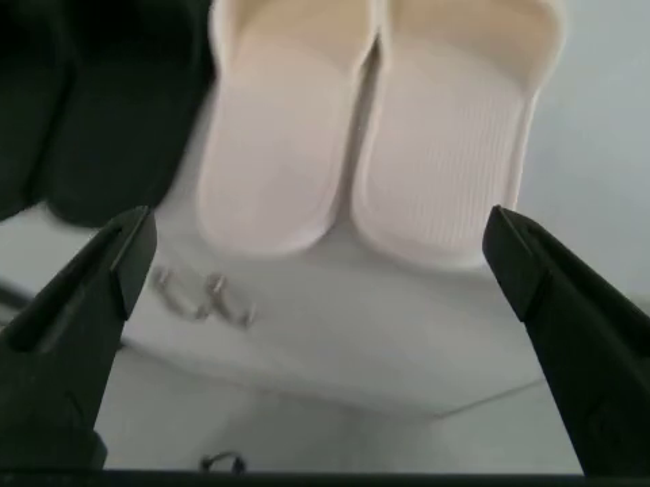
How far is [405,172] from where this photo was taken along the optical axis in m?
0.288

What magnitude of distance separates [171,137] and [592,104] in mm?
279

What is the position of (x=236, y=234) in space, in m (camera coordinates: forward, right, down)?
(0.274, -0.056, -0.005)

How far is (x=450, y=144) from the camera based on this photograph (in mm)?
296

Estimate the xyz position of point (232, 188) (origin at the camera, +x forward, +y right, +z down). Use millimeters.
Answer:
(284, -60, -35)

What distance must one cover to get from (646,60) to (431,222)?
200 mm

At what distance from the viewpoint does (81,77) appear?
30.0 cm

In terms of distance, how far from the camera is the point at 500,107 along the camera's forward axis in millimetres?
306

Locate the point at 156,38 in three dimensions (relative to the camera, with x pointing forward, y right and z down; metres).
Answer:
(0.304, -0.119, -0.144)

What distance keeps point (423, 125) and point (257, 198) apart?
0.121m

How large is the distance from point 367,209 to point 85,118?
199 millimetres

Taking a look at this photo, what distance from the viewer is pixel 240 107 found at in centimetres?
30.7

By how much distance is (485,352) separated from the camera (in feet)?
1.397

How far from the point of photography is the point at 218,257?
31.1cm

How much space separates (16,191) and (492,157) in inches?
12.01

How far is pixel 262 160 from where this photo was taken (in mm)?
292

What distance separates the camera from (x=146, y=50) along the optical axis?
0.996 ft

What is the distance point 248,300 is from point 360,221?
0.505ft
